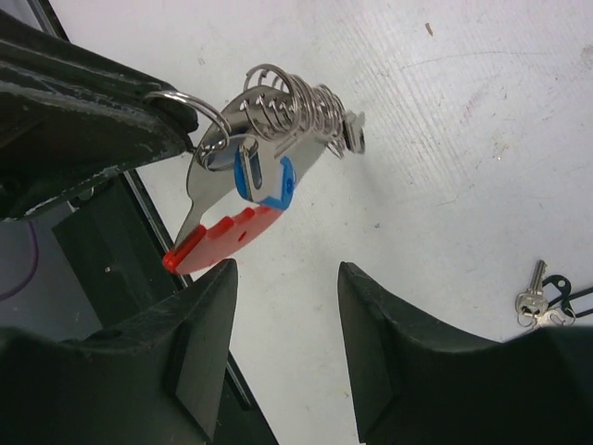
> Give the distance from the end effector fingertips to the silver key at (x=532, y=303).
approx 29.0 cm
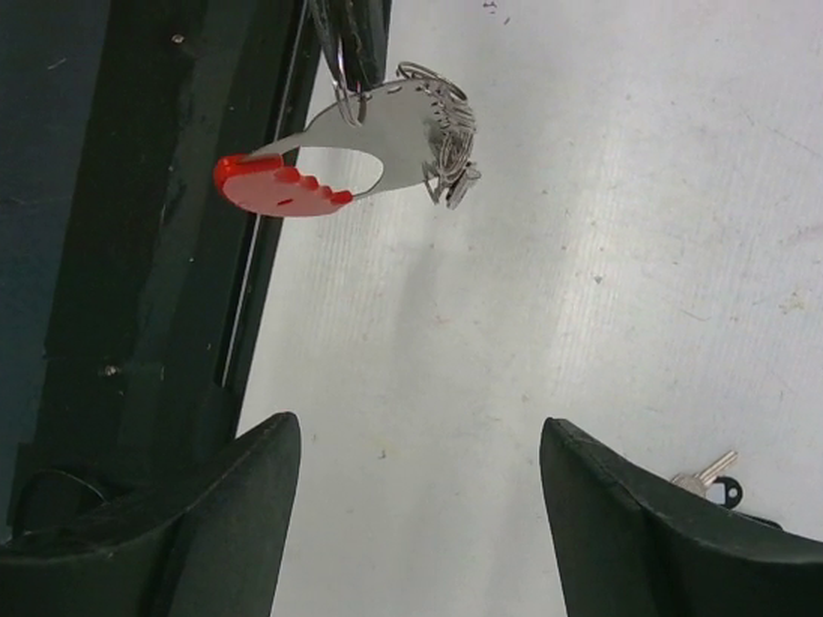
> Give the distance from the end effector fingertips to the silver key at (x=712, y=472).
approx 31.4 cm
